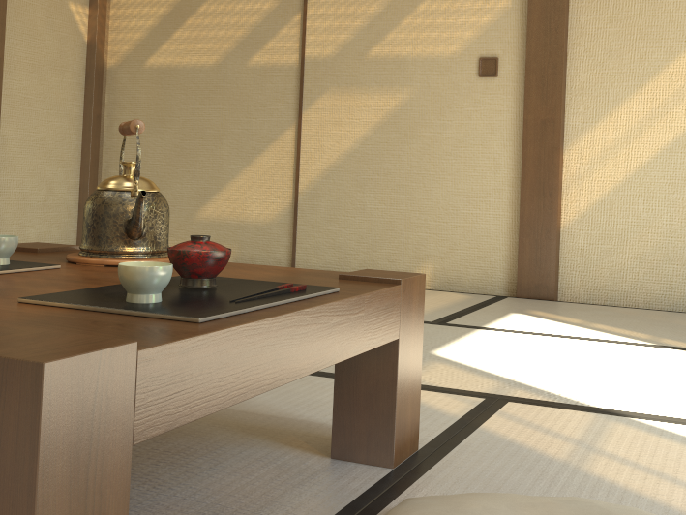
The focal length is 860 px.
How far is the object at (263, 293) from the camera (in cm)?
132.4
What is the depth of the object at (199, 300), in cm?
132.0
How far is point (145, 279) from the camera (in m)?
1.180
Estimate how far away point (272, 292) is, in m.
1.313
